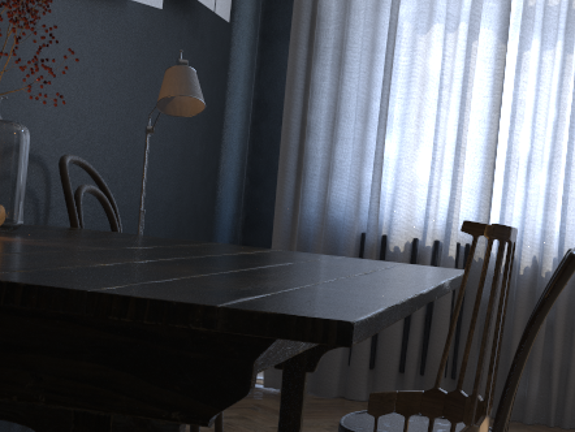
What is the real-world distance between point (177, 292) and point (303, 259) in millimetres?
1137

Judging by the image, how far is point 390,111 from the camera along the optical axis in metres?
5.07

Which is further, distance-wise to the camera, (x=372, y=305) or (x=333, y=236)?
(x=333, y=236)

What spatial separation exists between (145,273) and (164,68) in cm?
259

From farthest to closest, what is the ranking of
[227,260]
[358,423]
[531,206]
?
[531,206] → [358,423] → [227,260]

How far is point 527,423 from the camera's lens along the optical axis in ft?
15.8

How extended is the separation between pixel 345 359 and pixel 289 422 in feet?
7.80

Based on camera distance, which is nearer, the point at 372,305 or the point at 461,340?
the point at 372,305

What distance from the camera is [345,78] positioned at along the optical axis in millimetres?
5110

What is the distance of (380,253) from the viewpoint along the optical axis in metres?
5.06

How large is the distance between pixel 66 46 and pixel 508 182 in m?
2.15

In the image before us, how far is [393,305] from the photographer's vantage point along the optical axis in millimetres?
1590

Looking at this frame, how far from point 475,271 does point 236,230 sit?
113 centimetres

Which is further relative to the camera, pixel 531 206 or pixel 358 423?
pixel 531 206

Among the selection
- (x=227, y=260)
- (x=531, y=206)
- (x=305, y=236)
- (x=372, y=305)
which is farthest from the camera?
(x=305, y=236)

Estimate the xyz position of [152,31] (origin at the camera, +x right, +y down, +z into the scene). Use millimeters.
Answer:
(-463, -635, 4081)

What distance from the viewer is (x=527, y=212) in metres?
4.85

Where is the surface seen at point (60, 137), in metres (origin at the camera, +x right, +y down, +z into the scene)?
(-0.66, -0.23, 3.44)

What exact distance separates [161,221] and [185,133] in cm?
38

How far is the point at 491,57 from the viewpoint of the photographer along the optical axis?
496 centimetres

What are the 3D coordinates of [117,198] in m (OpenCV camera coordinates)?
(-0.56, -0.06, 3.91)

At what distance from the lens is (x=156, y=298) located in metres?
1.36

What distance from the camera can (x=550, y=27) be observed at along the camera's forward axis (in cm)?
484
